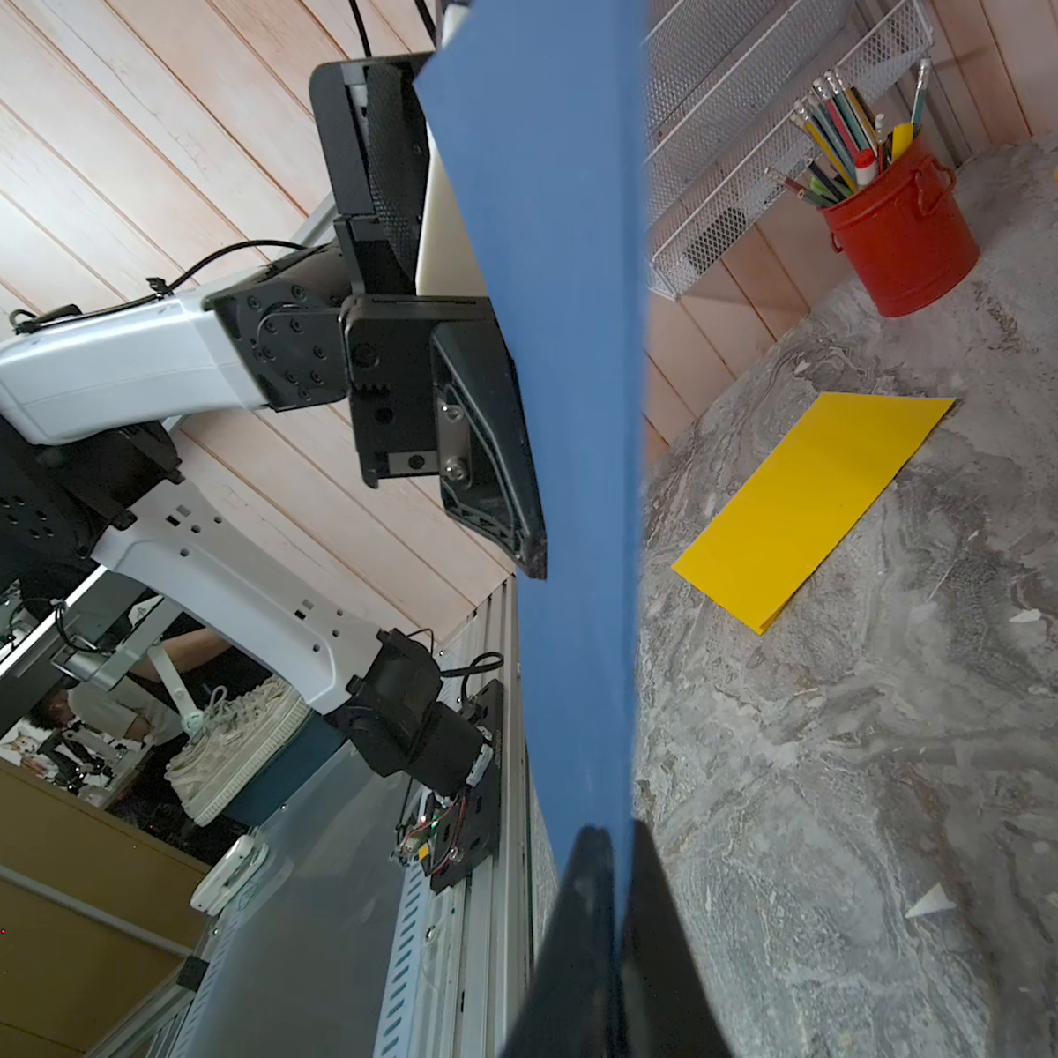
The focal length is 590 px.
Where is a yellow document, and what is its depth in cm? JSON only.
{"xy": [818, 482], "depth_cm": 47.0}
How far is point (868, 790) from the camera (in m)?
0.287
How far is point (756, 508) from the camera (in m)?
0.509
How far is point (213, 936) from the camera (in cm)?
76.7
